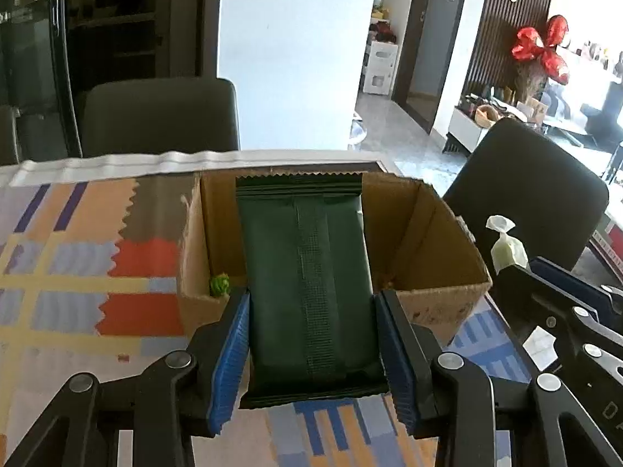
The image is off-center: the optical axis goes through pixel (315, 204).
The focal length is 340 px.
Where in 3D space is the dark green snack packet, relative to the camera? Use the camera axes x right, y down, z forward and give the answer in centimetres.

(0.0, 3.8, 10.9)

